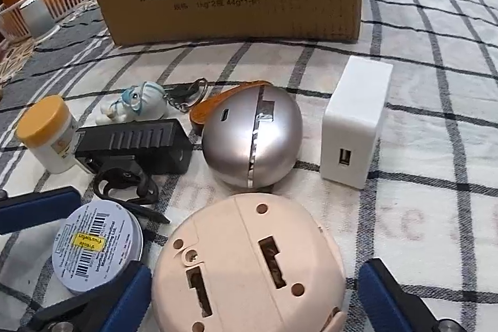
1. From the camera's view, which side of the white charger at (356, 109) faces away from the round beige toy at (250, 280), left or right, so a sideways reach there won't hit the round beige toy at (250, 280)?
right
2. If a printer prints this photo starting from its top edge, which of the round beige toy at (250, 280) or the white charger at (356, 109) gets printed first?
the white charger
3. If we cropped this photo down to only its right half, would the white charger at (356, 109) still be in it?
yes
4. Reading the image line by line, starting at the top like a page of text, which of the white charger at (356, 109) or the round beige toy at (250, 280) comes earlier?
the white charger
